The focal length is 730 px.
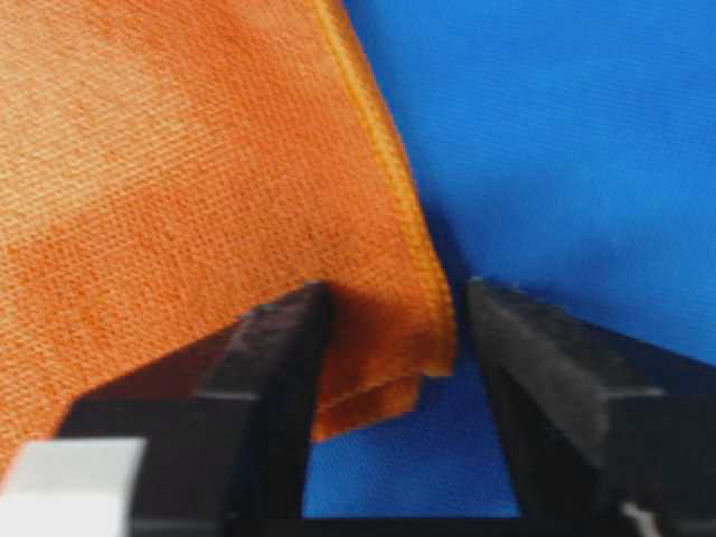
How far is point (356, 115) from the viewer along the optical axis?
6.20 inches

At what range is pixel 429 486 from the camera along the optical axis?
0.168 m

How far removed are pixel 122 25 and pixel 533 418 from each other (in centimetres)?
11.7

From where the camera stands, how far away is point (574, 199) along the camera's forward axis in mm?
175

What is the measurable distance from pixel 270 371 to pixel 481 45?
11.4 centimetres

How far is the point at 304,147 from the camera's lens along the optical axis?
0.152 meters

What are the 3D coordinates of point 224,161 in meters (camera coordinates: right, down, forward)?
(-0.026, -0.024, 0.149)

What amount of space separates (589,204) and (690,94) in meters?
0.037

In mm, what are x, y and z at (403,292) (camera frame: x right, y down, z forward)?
(10, 3, 149)

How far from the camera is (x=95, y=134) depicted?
0.492ft

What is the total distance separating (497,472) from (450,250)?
5.3 cm

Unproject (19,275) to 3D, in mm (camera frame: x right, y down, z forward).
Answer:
(-75, -1, 163)

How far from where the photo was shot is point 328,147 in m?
0.153

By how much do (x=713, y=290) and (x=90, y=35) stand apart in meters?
0.152

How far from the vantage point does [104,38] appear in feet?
0.507

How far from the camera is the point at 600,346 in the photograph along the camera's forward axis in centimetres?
10.8

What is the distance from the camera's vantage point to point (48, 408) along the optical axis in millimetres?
161

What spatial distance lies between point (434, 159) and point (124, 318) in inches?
3.22
